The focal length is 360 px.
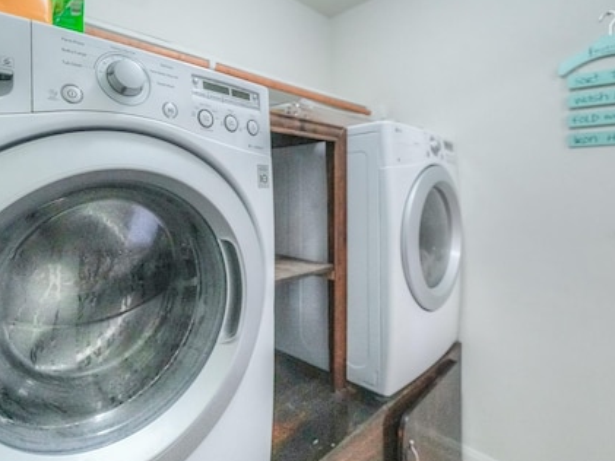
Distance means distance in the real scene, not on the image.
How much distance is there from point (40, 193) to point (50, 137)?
70 millimetres

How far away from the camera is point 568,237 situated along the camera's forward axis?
129 cm

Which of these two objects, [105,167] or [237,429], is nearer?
[105,167]

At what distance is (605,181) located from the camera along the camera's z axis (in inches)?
48.4

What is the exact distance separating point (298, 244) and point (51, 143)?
92 cm

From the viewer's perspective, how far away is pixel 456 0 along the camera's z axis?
1565mm

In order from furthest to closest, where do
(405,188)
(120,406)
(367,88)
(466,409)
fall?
(367,88) → (466,409) → (405,188) → (120,406)

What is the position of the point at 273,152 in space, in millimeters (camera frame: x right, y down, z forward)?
(-132, -287, 1379)

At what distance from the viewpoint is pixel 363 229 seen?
3.73ft

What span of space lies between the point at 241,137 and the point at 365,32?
153 cm

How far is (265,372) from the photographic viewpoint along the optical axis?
2.25 feet

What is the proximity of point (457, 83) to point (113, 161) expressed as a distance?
4.80 ft

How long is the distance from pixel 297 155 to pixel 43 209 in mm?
890

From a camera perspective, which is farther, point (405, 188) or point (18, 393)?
point (405, 188)

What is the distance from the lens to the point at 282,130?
937 mm

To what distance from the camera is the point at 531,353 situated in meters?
1.36

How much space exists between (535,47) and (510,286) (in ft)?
2.85

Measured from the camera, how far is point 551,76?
1.32 metres

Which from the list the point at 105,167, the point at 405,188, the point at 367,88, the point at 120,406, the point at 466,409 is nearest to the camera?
the point at 105,167

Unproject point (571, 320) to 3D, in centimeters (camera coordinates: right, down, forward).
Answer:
(93, 32, 128)

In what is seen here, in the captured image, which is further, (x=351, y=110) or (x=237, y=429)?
(x=351, y=110)

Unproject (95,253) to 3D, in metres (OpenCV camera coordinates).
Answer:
(-0.37, 0.04, 0.61)

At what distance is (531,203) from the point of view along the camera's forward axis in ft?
4.47
